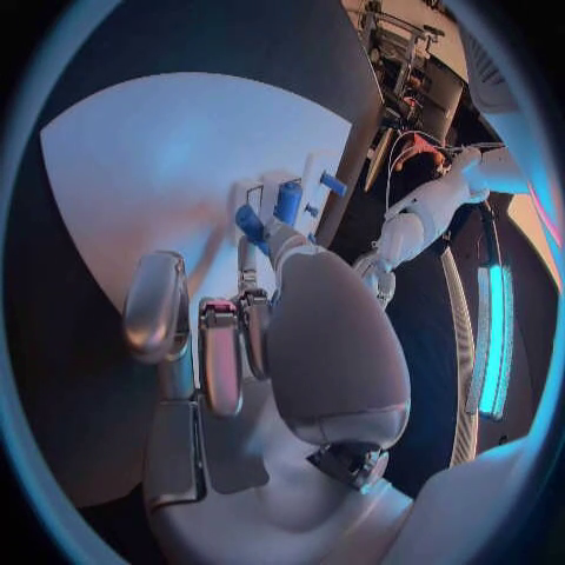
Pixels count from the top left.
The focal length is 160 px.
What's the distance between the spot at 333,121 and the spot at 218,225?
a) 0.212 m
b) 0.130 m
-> a
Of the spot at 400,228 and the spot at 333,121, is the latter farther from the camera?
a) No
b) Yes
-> a
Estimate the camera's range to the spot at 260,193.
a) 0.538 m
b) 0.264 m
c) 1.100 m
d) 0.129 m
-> d
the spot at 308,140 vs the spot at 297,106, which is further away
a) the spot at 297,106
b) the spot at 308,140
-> b
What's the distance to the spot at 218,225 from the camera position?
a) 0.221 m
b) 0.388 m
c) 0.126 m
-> c
